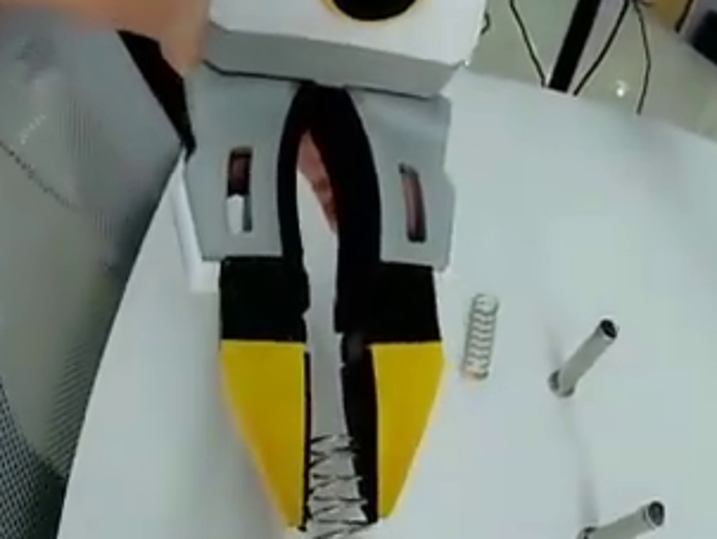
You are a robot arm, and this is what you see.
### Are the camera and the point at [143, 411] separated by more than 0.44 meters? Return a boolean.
False

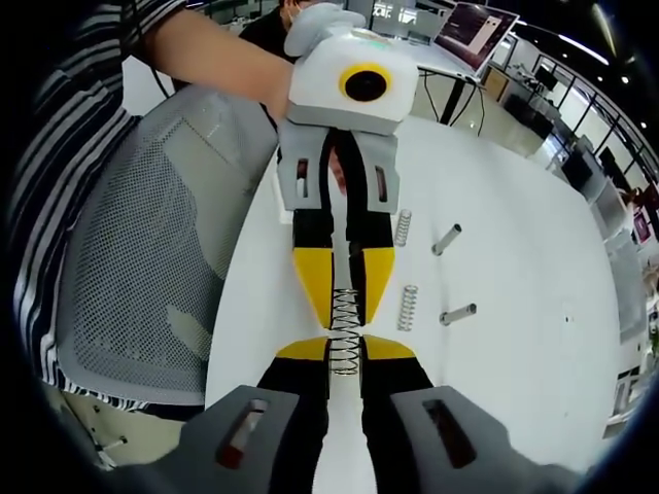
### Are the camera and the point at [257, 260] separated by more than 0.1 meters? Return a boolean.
True

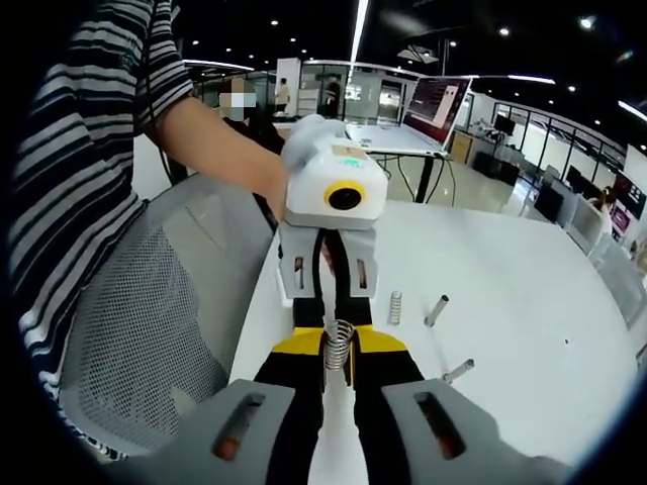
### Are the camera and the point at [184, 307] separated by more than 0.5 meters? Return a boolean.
False

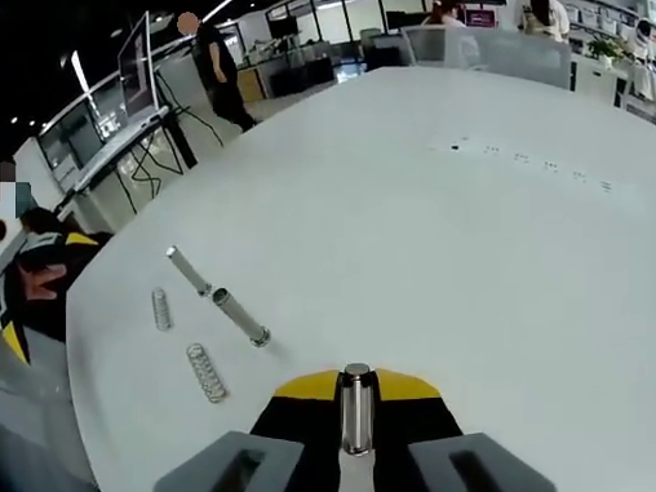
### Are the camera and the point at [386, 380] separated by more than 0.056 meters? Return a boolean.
True

